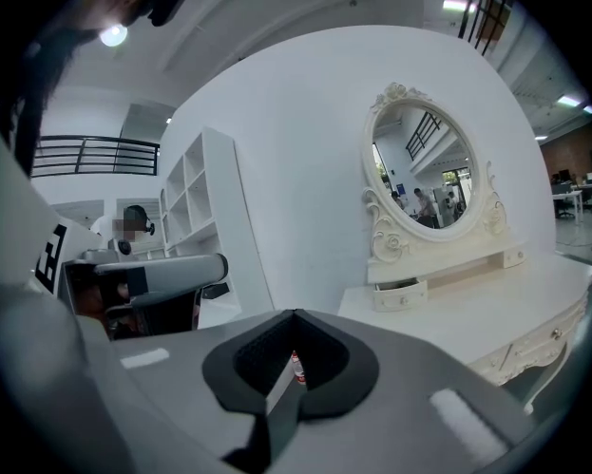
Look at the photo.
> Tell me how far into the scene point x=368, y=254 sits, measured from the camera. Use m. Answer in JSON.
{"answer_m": 0.600}
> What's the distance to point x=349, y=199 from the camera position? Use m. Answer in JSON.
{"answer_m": 0.613}
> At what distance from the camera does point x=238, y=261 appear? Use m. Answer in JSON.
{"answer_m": 0.737}
